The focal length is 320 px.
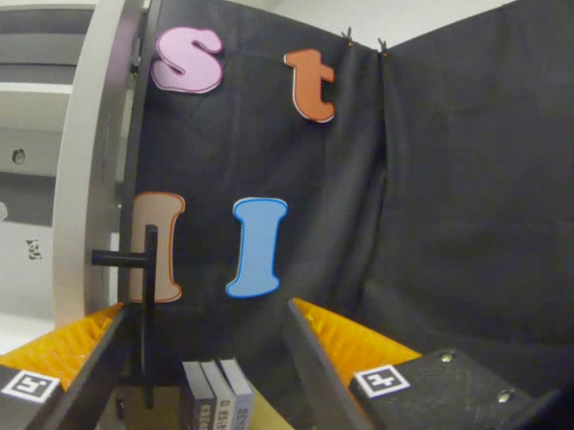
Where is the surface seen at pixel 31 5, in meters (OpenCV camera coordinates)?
(-0.355, -0.353, 0.229)

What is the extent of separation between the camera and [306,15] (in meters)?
1.513

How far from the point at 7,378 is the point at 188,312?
750mm

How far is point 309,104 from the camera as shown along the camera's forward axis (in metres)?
0.845

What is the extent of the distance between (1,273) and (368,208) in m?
0.995

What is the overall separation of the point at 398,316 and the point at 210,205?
2.179ft

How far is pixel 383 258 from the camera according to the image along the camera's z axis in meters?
0.927

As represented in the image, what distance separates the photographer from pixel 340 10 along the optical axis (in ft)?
4.234

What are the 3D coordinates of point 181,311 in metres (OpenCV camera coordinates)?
(-0.258, 0.293, 0.736)

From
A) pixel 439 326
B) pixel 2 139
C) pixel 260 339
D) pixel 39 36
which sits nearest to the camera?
pixel 39 36

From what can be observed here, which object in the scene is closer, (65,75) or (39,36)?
(39,36)

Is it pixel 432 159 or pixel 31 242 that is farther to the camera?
pixel 432 159

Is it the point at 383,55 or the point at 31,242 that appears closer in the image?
the point at 31,242

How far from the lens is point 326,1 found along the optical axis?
136.9 cm

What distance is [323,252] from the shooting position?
2.893 ft

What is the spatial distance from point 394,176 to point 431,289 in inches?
15.65

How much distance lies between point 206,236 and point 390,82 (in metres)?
0.826

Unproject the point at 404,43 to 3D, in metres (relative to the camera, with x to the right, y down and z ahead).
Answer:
(0.461, -0.642, 0.880)

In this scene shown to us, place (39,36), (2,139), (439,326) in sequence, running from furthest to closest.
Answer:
(439,326) > (2,139) > (39,36)

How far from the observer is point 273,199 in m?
0.814

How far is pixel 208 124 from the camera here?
28.52 inches

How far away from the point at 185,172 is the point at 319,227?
0.410 m

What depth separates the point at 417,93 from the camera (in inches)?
33.73
